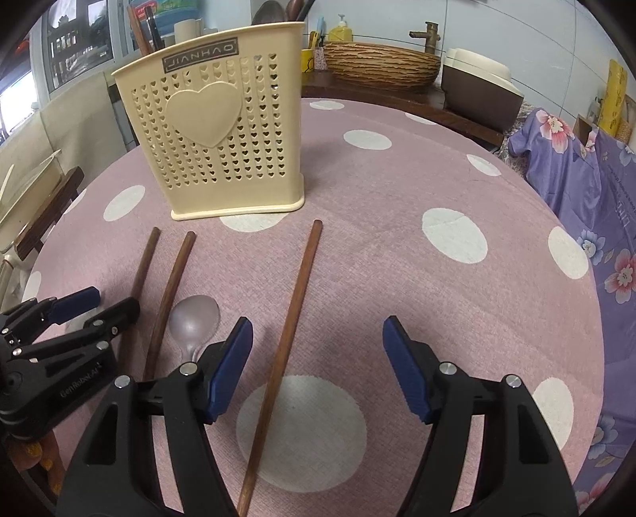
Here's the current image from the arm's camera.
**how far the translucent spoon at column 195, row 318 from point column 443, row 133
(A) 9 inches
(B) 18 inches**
(B) 18 inches

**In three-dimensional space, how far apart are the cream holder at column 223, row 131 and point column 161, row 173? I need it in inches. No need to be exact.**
3 inches.

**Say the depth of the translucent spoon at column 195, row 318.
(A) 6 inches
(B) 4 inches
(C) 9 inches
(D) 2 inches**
(A) 6 inches

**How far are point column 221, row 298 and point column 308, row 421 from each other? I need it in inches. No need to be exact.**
4 inches.

